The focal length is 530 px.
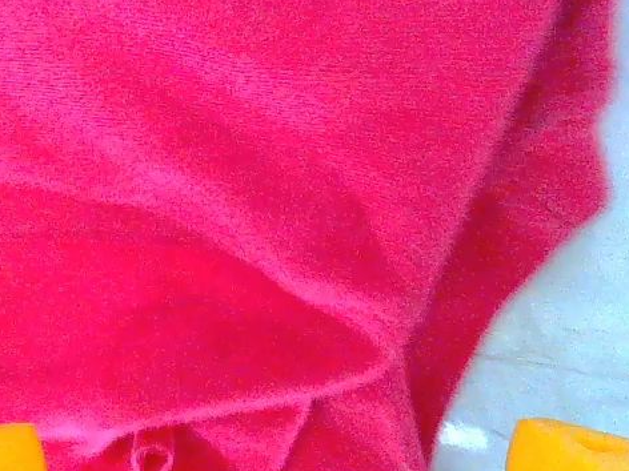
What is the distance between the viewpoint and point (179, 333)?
0.125 metres

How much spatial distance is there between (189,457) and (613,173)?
120 millimetres

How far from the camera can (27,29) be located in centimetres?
11.4

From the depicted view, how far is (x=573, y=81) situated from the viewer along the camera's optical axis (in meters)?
0.110

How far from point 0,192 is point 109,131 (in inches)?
1.62

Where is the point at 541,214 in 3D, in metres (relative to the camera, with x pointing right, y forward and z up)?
(0.049, 0.118, 0.004)

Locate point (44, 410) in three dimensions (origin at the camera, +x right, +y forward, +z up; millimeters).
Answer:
(-69, 126, -45)

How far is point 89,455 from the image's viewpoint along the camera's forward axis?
133 mm

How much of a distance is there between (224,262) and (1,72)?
0.225 feet

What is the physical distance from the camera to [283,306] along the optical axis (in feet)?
0.405

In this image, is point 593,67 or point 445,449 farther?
point 445,449

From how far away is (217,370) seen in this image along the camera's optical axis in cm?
12.0

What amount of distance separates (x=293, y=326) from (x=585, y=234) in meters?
0.067

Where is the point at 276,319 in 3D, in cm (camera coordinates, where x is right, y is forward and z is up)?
(-0.9, 12.4, -2.0)

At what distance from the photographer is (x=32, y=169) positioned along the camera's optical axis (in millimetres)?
123

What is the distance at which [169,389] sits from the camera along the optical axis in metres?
0.120

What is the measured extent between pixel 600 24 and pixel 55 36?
0.113 meters

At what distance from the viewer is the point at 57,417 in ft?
0.408

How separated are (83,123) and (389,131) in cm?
6.9
